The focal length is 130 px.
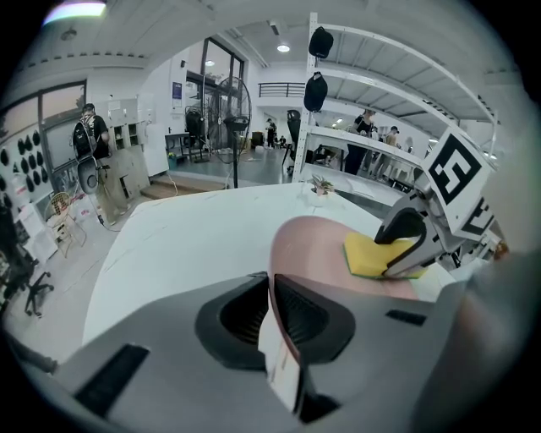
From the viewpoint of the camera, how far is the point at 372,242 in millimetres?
172

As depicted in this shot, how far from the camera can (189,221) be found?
0.858 ft

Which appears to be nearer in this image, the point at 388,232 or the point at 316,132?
the point at 388,232

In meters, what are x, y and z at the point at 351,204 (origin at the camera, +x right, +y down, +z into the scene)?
(0.289, -0.031, 0.408)

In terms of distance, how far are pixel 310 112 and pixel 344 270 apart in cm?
96.2

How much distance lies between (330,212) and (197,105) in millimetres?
4686

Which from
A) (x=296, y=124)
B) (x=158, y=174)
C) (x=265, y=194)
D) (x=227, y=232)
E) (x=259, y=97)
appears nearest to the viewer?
(x=227, y=232)

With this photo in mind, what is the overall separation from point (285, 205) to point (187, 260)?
27.0cm

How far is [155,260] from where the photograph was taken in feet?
0.542

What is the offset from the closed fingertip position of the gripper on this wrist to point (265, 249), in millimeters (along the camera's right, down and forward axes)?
(-17, 10, 110)

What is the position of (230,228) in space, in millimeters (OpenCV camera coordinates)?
(-83, 33, 257)

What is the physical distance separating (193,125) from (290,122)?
291.6 centimetres

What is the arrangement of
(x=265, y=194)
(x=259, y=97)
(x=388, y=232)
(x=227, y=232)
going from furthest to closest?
(x=259, y=97), (x=265, y=194), (x=227, y=232), (x=388, y=232)

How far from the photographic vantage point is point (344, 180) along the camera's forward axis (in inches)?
39.10

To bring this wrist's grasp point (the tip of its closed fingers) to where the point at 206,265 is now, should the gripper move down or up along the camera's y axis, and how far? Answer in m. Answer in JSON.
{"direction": "down", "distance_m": 0.029}

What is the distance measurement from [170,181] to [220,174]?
38.14 inches

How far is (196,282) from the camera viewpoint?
15.3 centimetres

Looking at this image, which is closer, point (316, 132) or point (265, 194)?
point (265, 194)

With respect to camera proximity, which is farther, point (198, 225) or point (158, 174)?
point (158, 174)

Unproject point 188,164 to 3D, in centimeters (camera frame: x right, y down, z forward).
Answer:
(-204.7, -122.6, 279.0)

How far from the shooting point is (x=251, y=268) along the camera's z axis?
0.183 metres

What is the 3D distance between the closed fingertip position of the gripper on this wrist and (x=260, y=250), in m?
0.109

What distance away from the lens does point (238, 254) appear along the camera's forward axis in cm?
20.4

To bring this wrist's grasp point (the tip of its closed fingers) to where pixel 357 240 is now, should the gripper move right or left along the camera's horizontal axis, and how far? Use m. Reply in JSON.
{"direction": "right", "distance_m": 0.129}

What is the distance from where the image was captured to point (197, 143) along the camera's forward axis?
323.8cm

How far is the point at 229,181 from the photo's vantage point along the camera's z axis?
6.396 ft

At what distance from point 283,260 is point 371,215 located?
0.387 metres
